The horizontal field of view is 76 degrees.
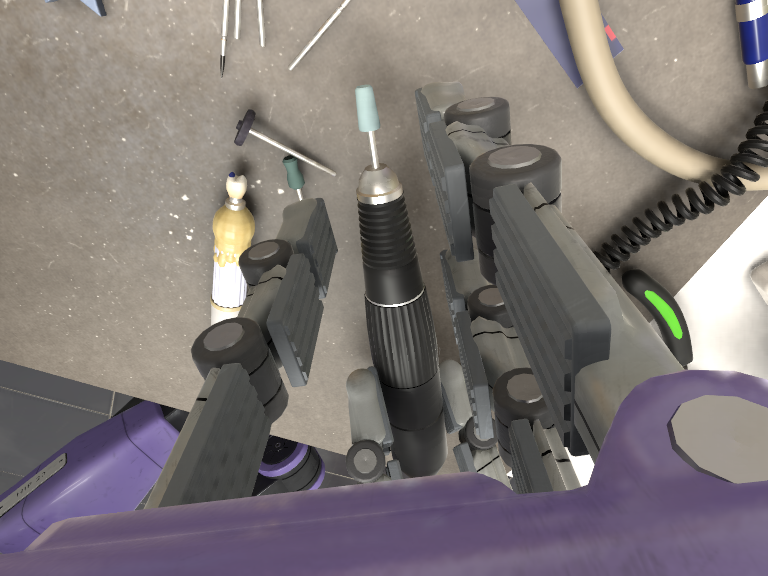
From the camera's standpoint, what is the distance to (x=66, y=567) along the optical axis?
0.111 feet

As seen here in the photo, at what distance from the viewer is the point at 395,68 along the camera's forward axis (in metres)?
0.193

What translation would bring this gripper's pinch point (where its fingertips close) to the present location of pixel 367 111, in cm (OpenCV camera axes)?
(-0.4, -4.0, 0.1)

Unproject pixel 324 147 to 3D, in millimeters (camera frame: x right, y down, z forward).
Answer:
(-25, -60, 211)

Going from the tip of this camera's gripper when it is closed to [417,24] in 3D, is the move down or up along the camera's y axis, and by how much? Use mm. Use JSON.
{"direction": "up", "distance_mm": 86}

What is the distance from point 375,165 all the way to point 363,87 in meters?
0.024

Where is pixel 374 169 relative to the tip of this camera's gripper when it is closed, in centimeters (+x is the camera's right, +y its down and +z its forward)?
(-0.2, -2.5, 1.1)

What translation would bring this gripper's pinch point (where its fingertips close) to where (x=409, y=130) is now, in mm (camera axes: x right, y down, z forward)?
(12, -53, 60)

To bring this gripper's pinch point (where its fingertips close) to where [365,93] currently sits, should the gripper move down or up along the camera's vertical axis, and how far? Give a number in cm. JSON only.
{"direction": "up", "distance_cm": 4.4}

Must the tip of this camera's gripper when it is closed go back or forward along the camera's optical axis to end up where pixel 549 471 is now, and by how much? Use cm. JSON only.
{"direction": "back", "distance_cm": 5.2}

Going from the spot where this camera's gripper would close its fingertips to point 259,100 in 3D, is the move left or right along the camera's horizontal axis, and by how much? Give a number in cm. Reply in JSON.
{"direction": "left", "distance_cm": 5.0}

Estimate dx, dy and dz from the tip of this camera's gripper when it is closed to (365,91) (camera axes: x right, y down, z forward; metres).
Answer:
(-0.004, -0.045, -0.002)

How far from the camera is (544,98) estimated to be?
0.199 m

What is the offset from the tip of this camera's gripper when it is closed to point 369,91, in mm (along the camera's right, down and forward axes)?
(-3, -45, -2)

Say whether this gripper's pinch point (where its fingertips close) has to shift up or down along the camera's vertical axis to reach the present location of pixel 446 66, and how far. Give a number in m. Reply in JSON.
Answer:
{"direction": "up", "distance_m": 0.074}

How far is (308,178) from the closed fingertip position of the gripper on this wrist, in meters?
0.087

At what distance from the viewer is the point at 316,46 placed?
0.620ft

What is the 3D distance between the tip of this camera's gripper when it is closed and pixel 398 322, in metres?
0.042
